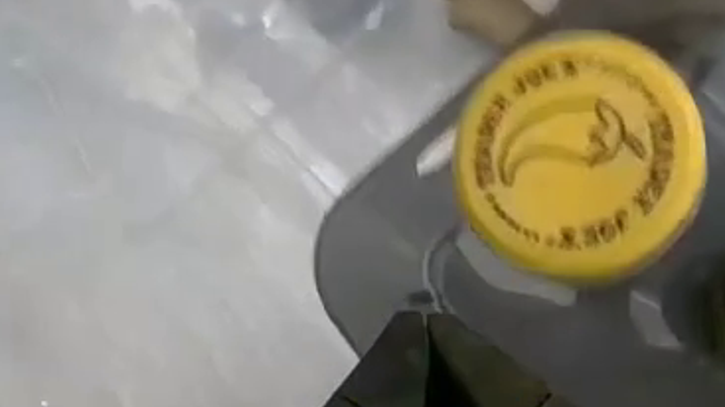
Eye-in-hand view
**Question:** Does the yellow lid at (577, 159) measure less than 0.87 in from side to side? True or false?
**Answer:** false

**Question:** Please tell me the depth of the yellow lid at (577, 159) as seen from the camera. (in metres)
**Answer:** 0.12 m

